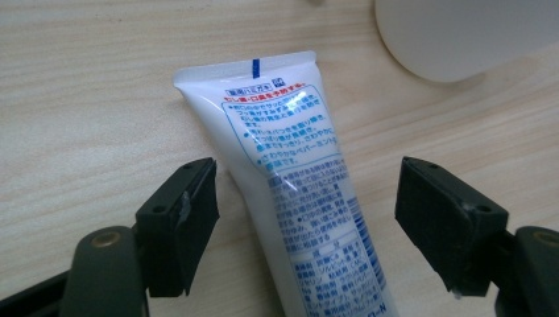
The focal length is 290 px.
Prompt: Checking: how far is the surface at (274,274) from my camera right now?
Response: Somewhere near 10.9 centimeters.

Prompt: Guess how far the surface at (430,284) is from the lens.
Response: I'd estimate 13.8 centimeters.

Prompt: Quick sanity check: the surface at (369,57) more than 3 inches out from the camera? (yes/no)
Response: yes

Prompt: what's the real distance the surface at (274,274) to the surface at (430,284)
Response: My estimate is 8.2 centimeters.

